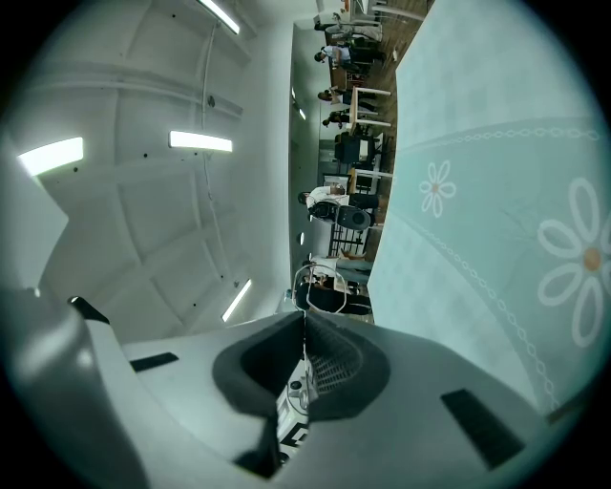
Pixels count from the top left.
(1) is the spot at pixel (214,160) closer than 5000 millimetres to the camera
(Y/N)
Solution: Y
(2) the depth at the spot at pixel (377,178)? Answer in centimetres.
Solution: around 264.4 centimetres
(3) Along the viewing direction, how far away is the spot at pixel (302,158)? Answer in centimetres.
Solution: around 543.7 centimetres
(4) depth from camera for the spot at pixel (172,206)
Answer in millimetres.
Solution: around 1933 millimetres
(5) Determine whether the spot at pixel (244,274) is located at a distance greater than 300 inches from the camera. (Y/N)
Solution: N
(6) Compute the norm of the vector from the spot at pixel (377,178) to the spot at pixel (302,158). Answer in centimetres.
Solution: around 387.4 centimetres
